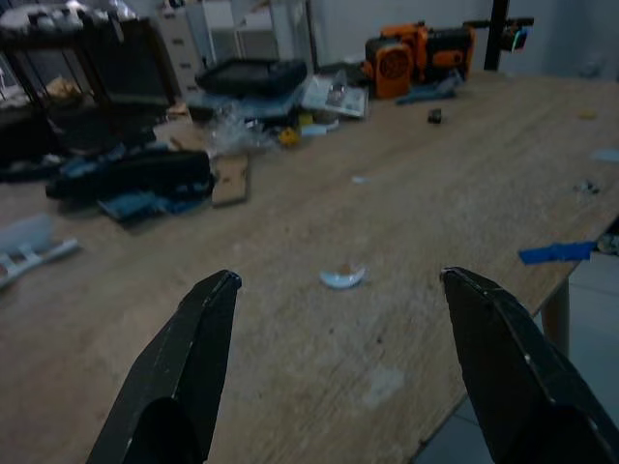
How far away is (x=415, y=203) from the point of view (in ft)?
1.371

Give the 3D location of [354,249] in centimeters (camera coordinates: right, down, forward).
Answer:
(4.1, 2.1, 36.9)

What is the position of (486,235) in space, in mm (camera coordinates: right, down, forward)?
(163, 7, 359)

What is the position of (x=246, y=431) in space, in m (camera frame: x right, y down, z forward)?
(-0.041, 0.128, 0.241)

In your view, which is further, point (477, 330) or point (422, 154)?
point (422, 154)

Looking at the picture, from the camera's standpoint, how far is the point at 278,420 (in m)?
0.244

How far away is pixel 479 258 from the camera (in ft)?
1.102

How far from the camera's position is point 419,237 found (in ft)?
1.219

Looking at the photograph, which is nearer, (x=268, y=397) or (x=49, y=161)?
(x=268, y=397)

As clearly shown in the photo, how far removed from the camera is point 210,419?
0.080 meters

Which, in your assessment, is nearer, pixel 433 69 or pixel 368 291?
pixel 368 291

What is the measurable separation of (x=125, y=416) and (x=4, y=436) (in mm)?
289

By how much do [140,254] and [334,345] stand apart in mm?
245

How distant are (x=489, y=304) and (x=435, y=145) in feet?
1.559

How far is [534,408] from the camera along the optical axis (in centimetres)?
6.7

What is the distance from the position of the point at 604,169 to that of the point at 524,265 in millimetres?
195

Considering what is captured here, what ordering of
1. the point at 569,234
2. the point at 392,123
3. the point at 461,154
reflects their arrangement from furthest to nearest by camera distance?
the point at 392,123, the point at 461,154, the point at 569,234

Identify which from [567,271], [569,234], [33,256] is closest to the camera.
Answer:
[567,271]

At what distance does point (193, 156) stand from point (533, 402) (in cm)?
48.8

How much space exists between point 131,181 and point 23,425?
311mm

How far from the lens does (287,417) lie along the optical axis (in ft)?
0.802

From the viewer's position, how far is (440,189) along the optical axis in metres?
0.434

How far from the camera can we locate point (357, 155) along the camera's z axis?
0.535 meters
